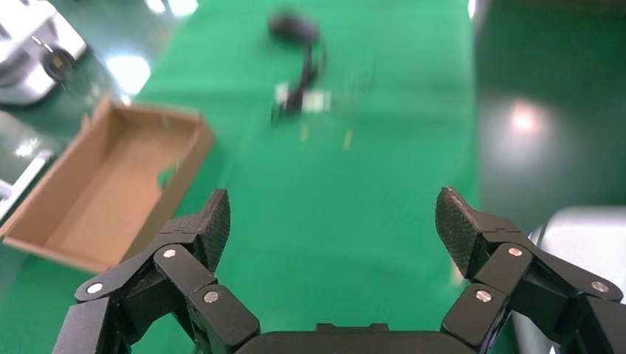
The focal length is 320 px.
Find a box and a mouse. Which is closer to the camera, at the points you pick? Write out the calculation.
Box: at (97, 192), depth ~ 47.9 cm
Mouse: at (294, 28), depth ~ 58.8 cm
Comparison: 47.9 < 58.8
Closer to the camera: box
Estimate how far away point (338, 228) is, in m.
0.405
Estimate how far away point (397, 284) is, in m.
0.362
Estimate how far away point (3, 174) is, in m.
0.534
